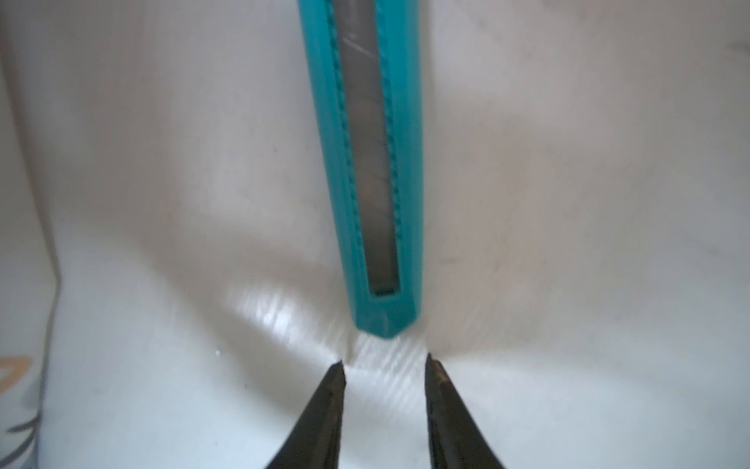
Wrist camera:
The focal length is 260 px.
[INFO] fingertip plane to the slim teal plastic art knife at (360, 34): 2.5 cm
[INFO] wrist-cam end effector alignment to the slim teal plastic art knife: 0.6 cm left / 10.0 cm up
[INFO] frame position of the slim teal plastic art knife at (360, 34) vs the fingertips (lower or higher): higher
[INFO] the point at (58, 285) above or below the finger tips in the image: above
